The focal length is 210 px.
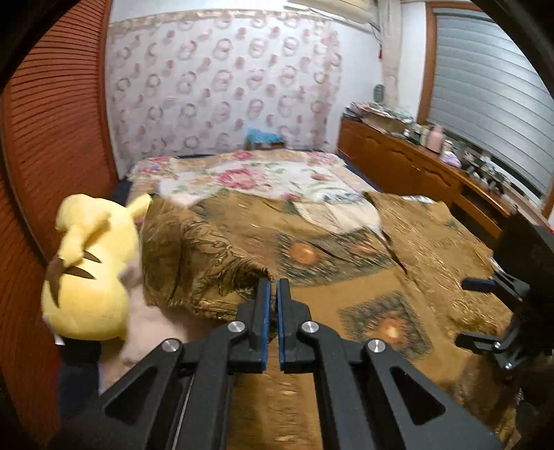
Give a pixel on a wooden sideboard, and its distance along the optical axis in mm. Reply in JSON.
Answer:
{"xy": [416, 166], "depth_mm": 1295}

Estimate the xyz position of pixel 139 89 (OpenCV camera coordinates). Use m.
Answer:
(-1.196, -1.241, 1.287)

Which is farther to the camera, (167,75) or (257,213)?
(167,75)

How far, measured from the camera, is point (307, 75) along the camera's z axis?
1.654 metres

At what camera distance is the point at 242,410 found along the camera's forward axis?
13.1 centimetres

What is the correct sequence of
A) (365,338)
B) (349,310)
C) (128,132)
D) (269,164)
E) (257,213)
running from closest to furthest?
(365,338) → (349,310) → (257,213) → (269,164) → (128,132)

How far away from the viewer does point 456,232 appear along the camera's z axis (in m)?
0.346

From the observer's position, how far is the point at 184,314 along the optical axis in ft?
0.603

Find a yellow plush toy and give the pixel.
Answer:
(90, 270)

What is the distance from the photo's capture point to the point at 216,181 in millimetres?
1053

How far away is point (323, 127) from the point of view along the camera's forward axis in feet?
6.669

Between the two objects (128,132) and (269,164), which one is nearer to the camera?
(269,164)

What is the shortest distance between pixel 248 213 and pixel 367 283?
0.184 meters

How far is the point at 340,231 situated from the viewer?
0.331 meters

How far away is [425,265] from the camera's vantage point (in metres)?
0.276

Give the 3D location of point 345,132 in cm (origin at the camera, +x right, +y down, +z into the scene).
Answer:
(76.5, -106.9, 206.6)

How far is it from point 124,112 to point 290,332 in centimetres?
218.0

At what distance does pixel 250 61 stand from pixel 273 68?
224mm

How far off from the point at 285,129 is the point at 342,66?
3.204 feet

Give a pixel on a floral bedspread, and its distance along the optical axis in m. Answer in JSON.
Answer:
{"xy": [263, 180], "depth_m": 1.085}
